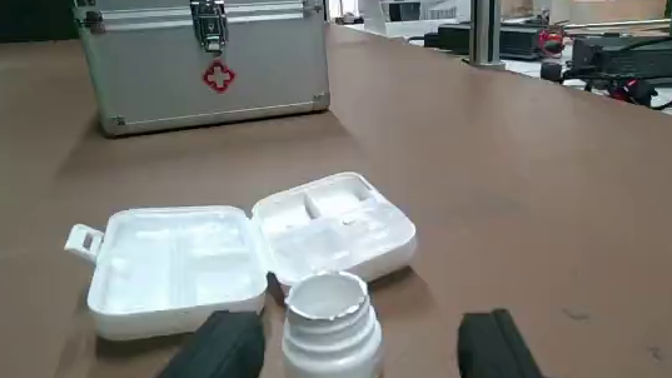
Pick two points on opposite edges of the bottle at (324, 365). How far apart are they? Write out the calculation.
Physical span ~ 3.1 cm
Endpoints: (285, 367), (382, 363)
Span in the image = sqrt((382 - 285)**2 + (367 - 363)**2) = 97 px
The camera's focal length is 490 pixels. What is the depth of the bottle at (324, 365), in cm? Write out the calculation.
Distance = focal length * physical span / span in the image = 490 * 3.1 / 97 = 15.7 cm
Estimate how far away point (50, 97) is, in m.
0.729
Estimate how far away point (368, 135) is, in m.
0.497
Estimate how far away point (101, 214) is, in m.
0.344
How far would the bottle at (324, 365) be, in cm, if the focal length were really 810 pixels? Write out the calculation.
Distance = focal length * physical span / span in the image = 810 * 3.1 / 97 = 25.9 cm
